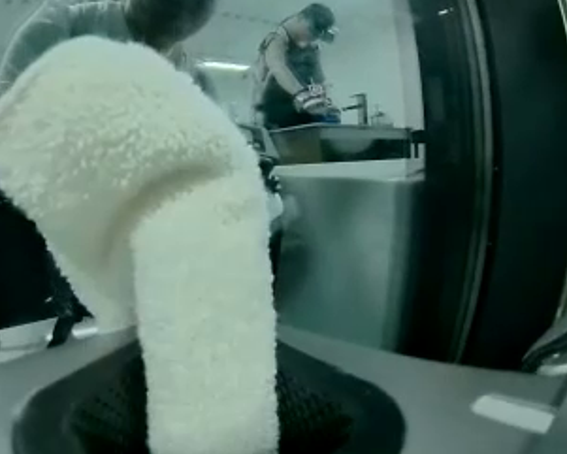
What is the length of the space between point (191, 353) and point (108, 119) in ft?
0.24

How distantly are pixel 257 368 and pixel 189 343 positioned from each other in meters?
0.02

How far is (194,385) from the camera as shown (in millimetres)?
76

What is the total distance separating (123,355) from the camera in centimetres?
7.4

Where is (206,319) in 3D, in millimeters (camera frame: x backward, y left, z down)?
(-77, 21, 26)

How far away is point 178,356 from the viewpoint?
0.07m

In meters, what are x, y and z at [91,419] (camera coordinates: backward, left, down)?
(-0.061, 0.049, 0.057)

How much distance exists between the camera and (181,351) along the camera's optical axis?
0.247 ft

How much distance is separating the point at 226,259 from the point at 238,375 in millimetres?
35

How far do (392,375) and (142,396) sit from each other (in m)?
0.08

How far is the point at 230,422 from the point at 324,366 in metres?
0.03

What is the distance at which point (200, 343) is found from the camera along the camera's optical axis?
7.6 centimetres

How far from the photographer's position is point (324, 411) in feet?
0.26

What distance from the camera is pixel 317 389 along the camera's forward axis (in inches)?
3.15

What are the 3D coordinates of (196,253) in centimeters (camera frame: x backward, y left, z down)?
(-7.7, 2.4, 0.8)

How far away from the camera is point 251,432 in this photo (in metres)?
0.08

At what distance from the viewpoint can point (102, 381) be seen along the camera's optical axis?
0.07m
